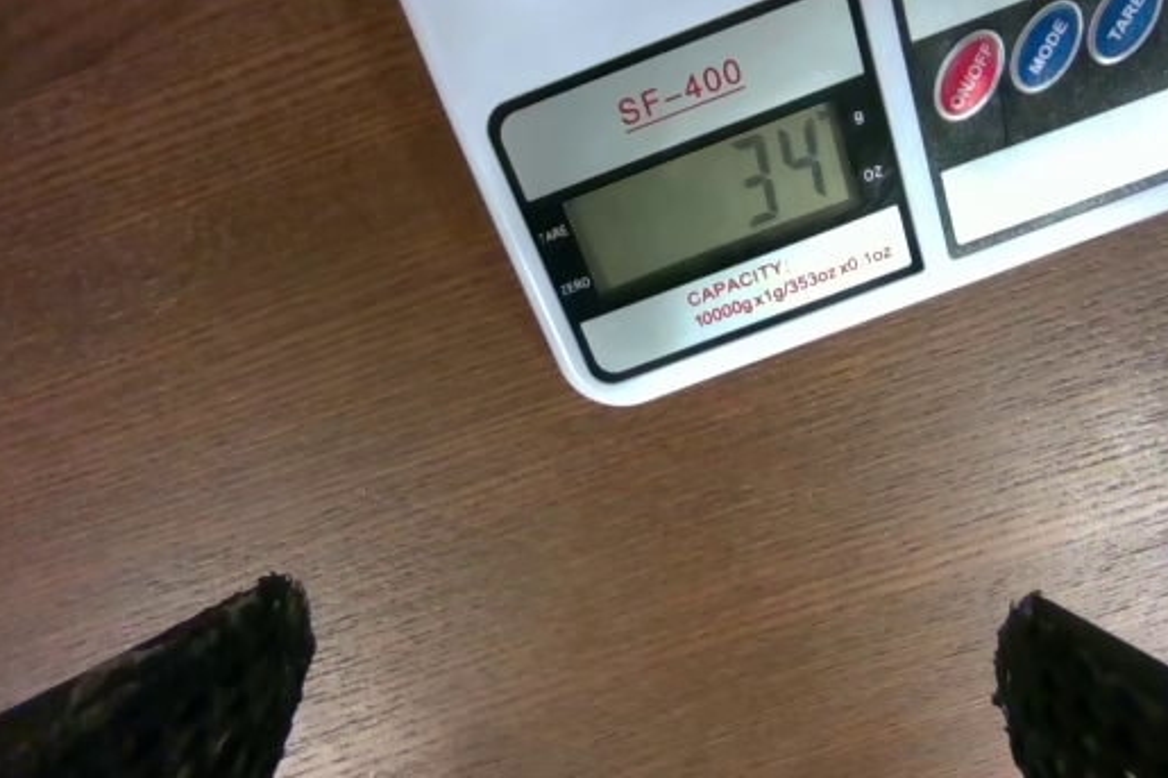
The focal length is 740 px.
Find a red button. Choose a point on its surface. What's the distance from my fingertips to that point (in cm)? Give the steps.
Where the fingertips would meet: at (660, 633), depth ≈ 9.5 cm
Red button: at (971, 71), depth ≈ 13.3 cm
Ahead = object depth - fingertip depth = 13.3 - 9.5 = 3.8 cm
Right of the fingertips ≈ 5.6 cm
Down from the fingertips ≈ -8.9 cm
Straight-line distance = √(ahead² + right² + down²) = √(3.8² + 5.6² + (-8.9)²) = 11.2 cm
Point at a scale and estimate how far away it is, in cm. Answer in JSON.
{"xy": [785, 141], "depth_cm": 13.5}
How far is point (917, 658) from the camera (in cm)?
18.3
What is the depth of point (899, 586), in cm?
17.8
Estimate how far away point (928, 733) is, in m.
0.188
